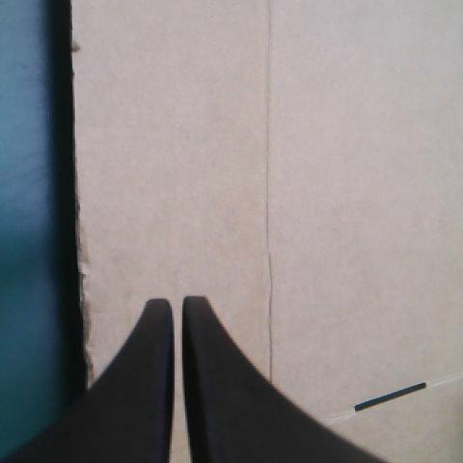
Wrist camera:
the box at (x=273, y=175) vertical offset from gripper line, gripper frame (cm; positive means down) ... -0.4
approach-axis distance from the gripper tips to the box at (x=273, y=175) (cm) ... 12.2
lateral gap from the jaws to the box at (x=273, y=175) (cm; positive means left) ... -4.8
